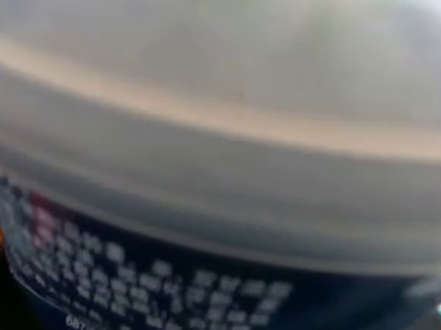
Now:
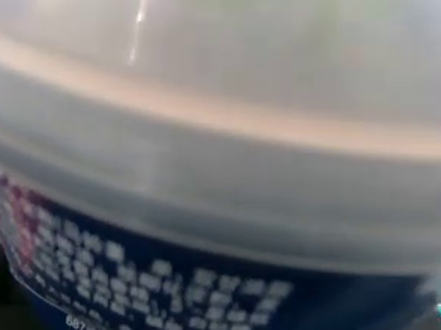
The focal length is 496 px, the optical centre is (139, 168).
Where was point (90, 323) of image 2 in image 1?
on the gripper
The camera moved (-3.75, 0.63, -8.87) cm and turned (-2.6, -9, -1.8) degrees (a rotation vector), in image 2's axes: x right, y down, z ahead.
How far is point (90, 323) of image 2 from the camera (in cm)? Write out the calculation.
Same point in image 1: it moves with the camera, so can't triangulate
Depth by eye ≈ 6.3 cm
